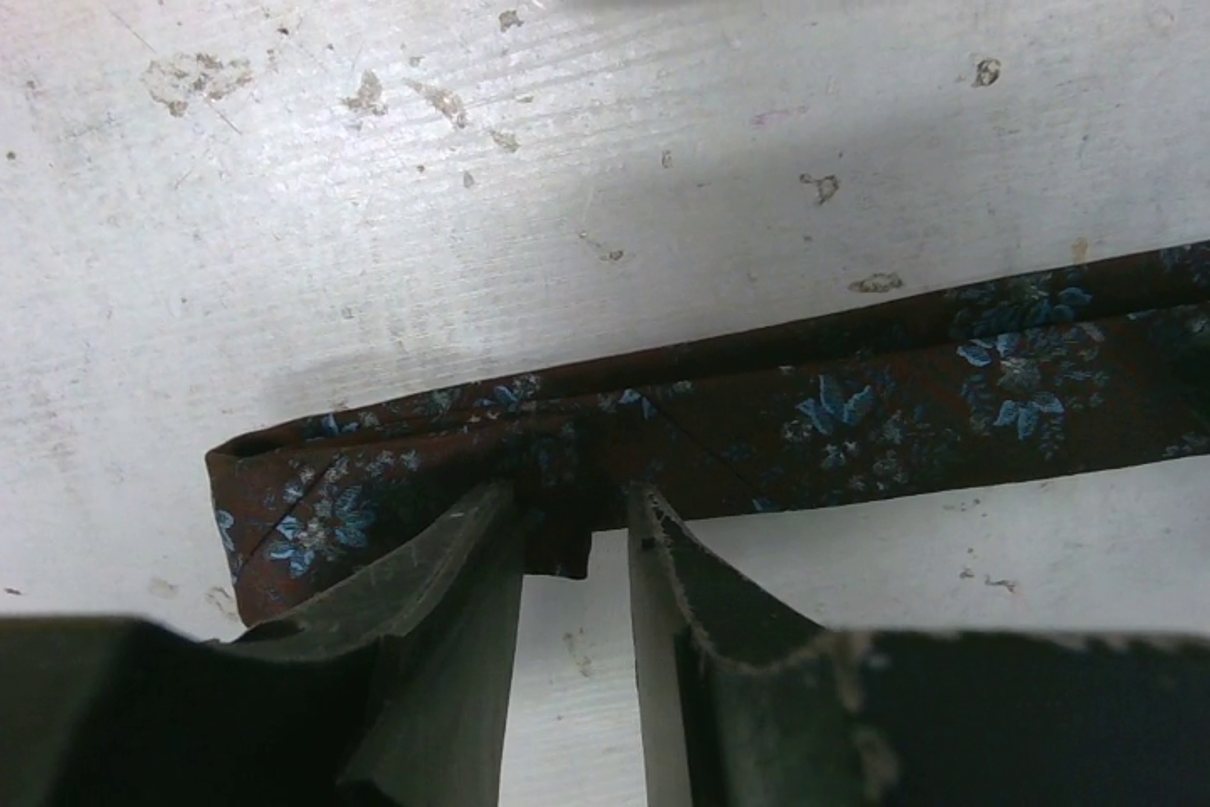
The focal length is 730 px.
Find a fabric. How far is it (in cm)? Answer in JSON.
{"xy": [992, 382], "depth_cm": 14.6}
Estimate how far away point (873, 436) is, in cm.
15.1
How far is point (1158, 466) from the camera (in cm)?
16.6
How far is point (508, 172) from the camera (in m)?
0.151
